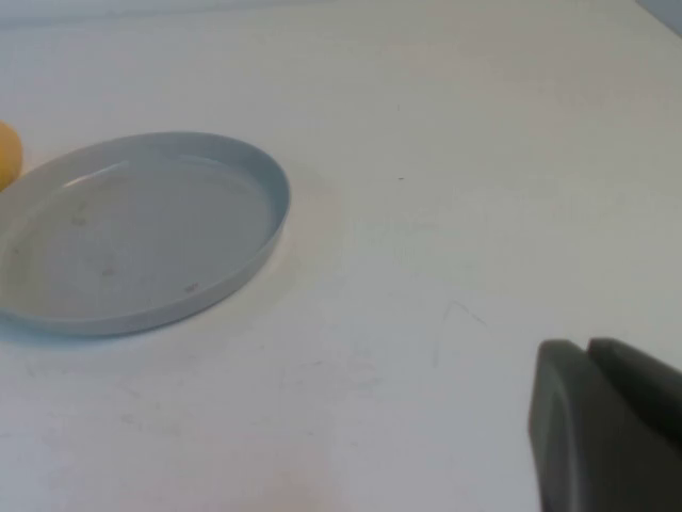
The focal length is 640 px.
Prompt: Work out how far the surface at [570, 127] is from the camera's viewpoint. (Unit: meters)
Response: 0.478

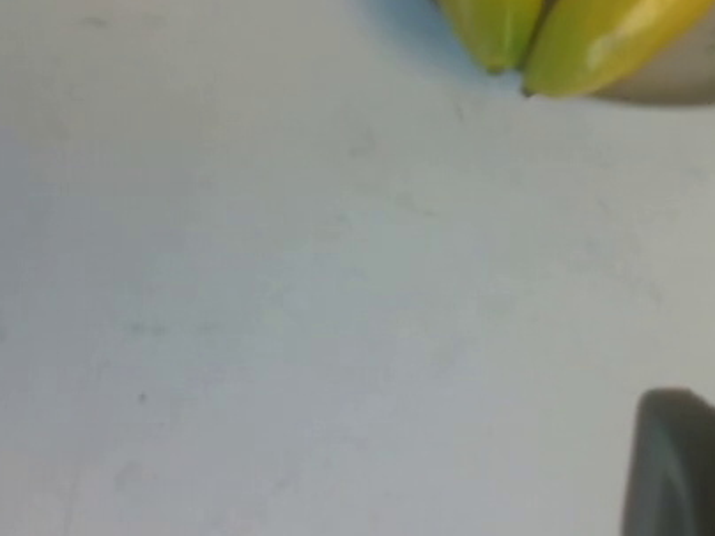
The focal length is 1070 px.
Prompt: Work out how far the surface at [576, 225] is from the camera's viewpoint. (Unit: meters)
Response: 0.364

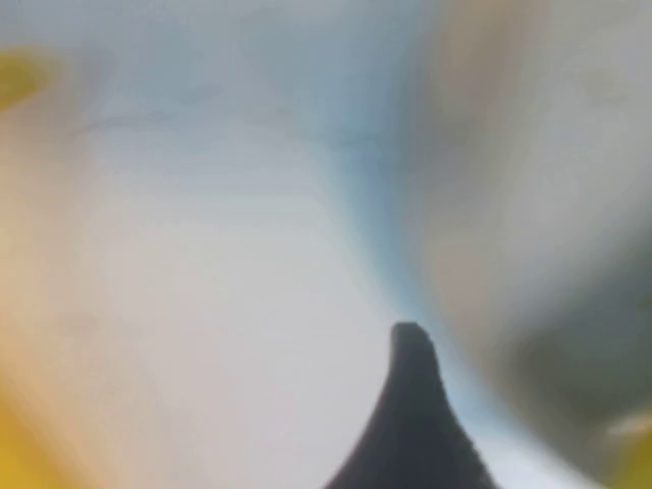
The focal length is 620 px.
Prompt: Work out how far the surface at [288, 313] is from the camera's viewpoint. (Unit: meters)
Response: 0.207

